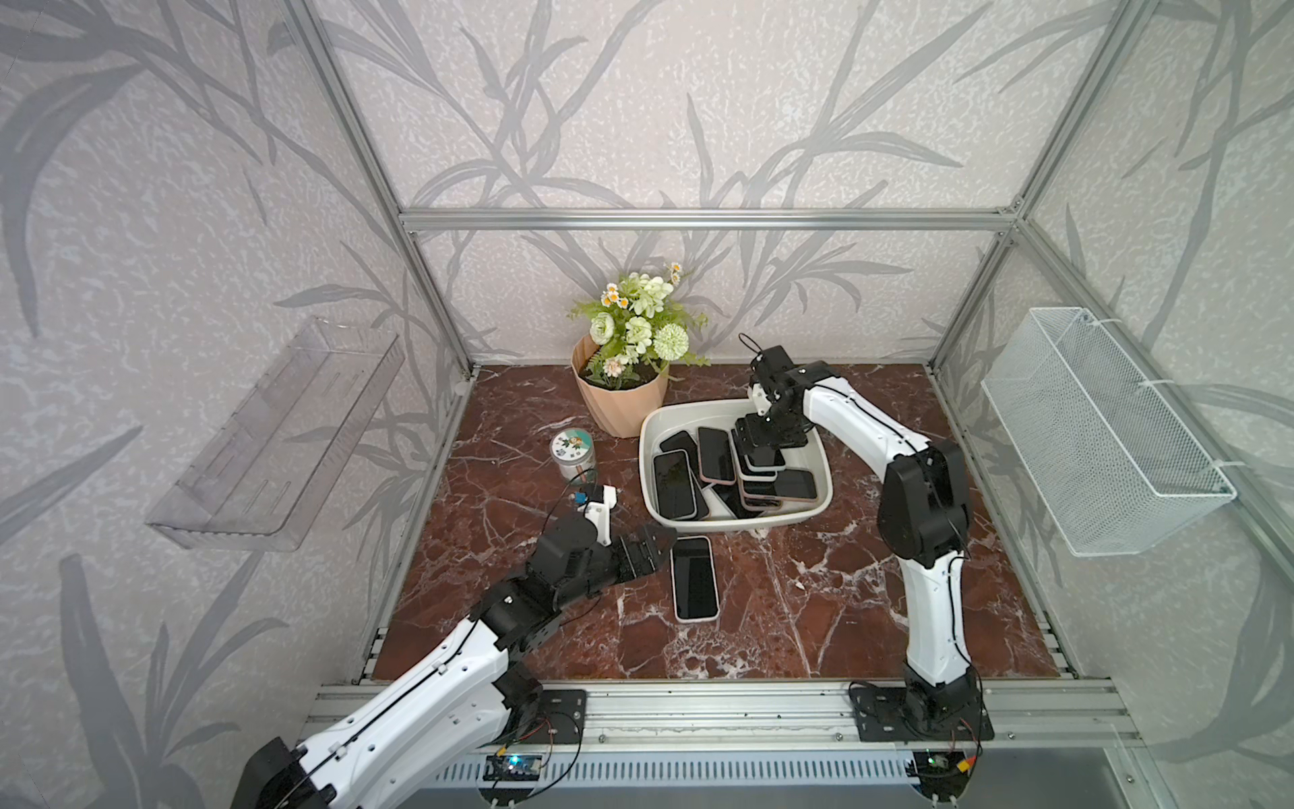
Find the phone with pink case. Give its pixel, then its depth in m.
(701, 603), 0.840 m
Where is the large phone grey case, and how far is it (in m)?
(674, 497), 0.974 m
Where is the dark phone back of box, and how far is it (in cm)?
(681, 440), 107.5 cm
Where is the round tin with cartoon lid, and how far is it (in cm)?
(573, 450), 96.5 cm
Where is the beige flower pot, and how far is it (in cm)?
(614, 413), 99.1 cm
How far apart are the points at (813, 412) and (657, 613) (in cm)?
44.0
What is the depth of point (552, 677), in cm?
79.1
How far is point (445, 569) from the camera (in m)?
0.90
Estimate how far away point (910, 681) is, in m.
0.68
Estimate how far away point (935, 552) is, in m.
0.57
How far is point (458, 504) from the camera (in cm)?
98.8
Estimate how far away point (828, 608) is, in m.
0.86
